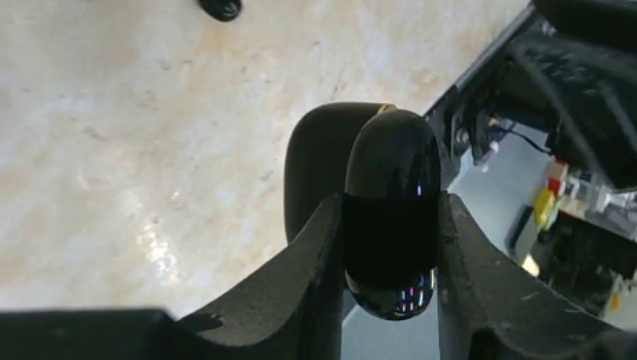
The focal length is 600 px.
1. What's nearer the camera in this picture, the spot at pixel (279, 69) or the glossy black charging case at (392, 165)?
glossy black charging case at (392, 165)
